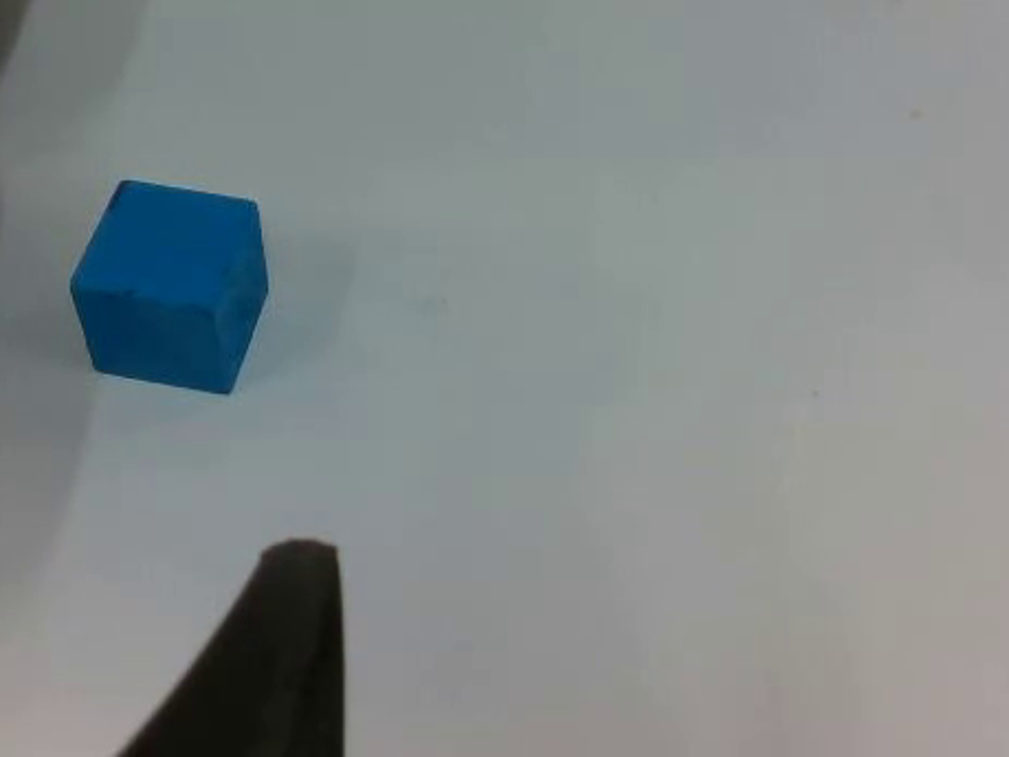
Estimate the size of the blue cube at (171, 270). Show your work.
Physical size ≈ 6.7 cm
Opposite edges: (154, 379), (185, 190)
Size in pixels = √((185 − 154)² + (379 − 190)²) = 192 px
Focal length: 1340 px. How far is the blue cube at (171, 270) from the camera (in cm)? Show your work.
Depth = focal length × physical size / size in pixels = 1340 × 6.7 / 192 = 46.8 cm
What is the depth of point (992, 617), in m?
0.41
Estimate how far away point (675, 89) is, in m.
0.56
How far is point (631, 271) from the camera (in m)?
0.50
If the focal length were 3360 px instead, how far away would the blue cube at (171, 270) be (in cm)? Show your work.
Depth = focal length × physical size / size in pixels = 3360 × 6.7 / 192 = 117.2 cm
